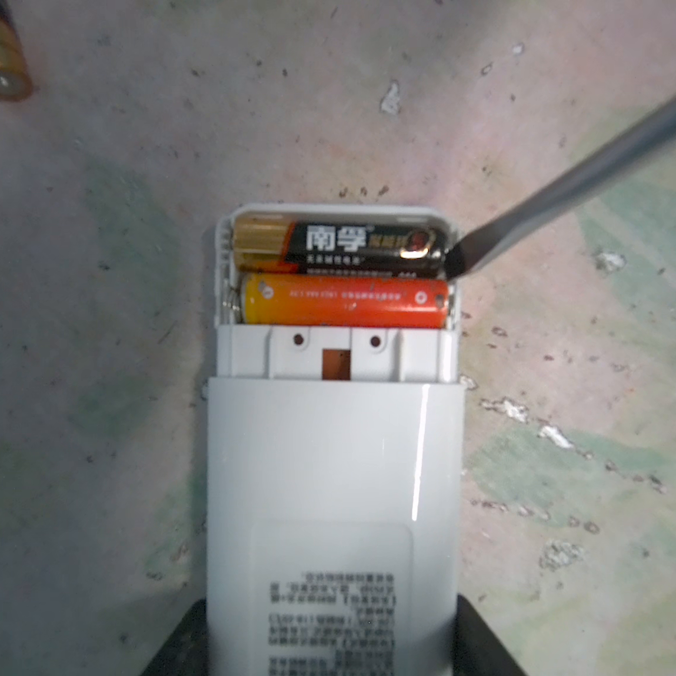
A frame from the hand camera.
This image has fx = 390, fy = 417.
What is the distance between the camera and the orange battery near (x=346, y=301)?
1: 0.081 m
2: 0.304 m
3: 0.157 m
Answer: 1
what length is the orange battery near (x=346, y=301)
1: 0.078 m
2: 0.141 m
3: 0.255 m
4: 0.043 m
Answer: 4
